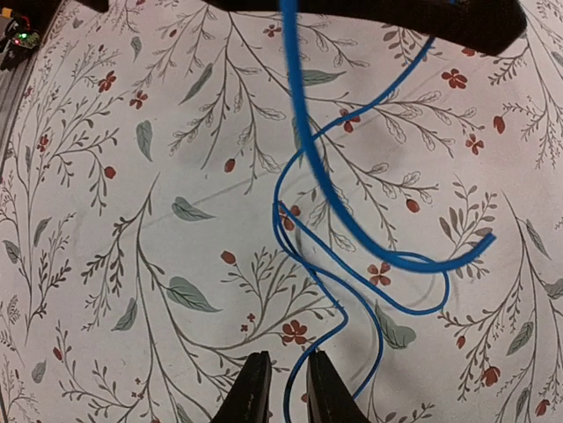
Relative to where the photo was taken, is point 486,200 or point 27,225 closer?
point 486,200

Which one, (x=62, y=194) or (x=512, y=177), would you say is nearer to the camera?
(x=512, y=177)

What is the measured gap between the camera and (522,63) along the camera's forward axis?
151mm

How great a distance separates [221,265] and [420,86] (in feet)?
0.501

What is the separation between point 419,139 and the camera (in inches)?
5.87

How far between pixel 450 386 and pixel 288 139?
158 millimetres

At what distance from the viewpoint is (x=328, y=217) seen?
0.482 feet

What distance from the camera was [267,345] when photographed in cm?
13.7

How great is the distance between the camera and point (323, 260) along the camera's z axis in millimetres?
143

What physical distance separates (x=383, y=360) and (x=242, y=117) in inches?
5.92

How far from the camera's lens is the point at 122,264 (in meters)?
0.157

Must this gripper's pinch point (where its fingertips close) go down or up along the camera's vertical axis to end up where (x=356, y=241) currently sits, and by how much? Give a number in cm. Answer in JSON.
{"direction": "up", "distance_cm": 3.7}

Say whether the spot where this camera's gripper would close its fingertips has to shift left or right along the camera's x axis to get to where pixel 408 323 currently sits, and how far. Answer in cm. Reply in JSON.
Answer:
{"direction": "right", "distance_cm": 6.0}

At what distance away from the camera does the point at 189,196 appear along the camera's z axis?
0.524ft

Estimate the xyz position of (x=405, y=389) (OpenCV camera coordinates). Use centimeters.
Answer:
(6.1, 8.9, 12.2)

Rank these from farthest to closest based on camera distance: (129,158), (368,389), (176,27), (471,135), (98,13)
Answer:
(98,13)
(176,27)
(129,158)
(471,135)
(368,389)

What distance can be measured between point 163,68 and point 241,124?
0.083m

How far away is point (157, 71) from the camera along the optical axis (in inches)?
7.32

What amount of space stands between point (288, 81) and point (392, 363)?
0.537 ft

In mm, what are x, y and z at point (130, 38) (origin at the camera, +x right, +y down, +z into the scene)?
(-128, -143, 202)

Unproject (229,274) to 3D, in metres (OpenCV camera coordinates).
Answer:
(-0.027, 0.033, 0.147)

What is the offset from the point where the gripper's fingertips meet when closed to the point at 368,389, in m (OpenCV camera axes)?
(0.041, 0.036, 0.032)

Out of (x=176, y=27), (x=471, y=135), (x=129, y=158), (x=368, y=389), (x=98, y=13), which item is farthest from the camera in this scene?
(x=98, y=13)

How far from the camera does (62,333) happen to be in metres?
0.153

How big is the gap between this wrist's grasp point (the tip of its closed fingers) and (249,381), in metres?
0.024

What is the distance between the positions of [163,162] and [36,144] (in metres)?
0.146
